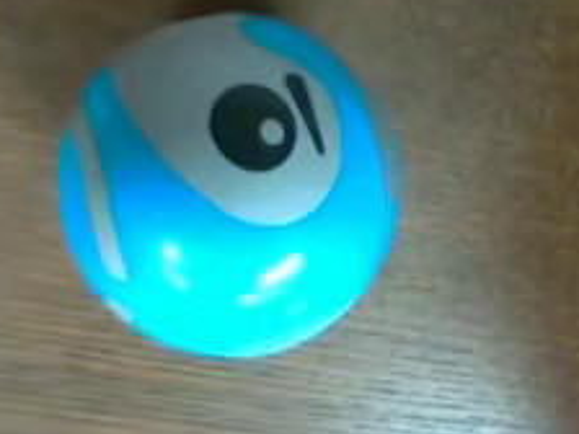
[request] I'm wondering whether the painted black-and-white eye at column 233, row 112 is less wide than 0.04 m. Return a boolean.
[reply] true
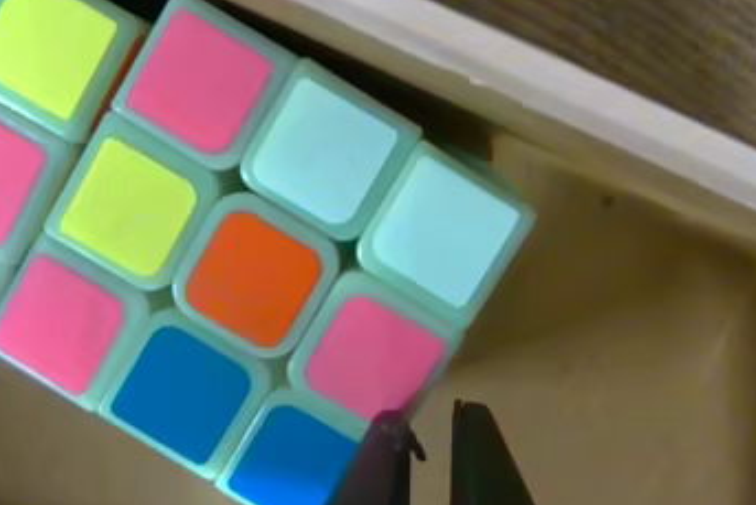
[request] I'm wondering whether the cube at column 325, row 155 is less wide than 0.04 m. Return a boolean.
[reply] true
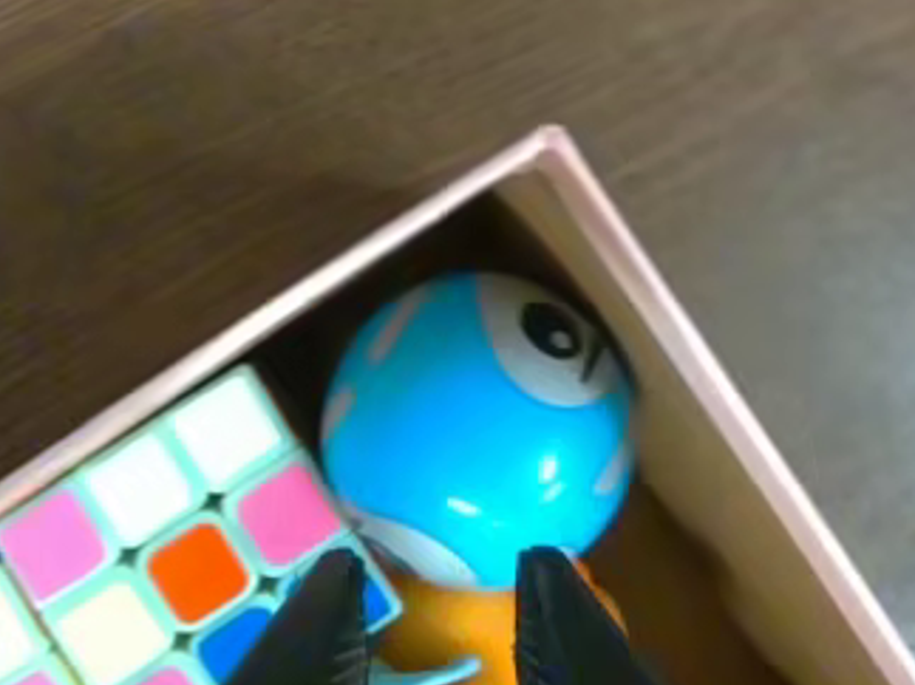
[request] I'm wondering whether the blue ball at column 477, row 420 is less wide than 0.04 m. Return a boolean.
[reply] false
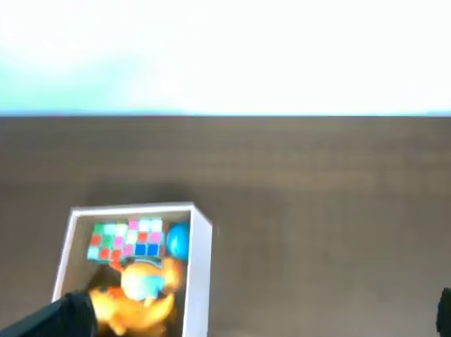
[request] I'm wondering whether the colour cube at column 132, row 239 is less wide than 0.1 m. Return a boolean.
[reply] true
